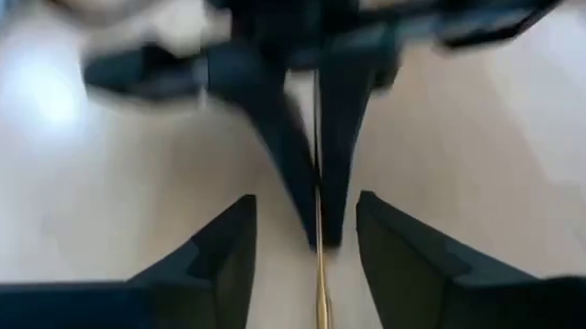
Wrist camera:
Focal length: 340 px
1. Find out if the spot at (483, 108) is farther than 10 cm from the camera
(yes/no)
yes
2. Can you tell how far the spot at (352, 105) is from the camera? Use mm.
approximately 142 mm
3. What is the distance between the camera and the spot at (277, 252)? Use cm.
approximately 14.5 cm
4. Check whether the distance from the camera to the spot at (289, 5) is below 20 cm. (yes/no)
yes
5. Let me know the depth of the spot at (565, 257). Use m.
approximately 0.145 m
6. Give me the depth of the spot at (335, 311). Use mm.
approximately 130 mm
